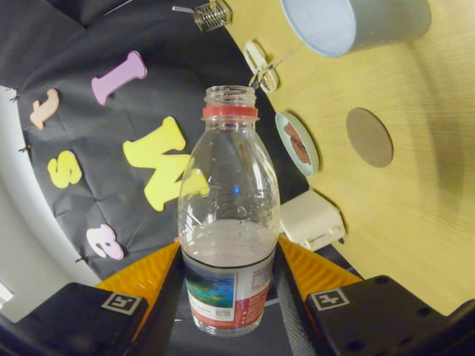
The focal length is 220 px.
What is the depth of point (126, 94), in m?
0.86
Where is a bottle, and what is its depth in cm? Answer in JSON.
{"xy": [230, 196], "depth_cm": 10.6}
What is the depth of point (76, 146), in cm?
94.3
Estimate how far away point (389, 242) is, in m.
0.34
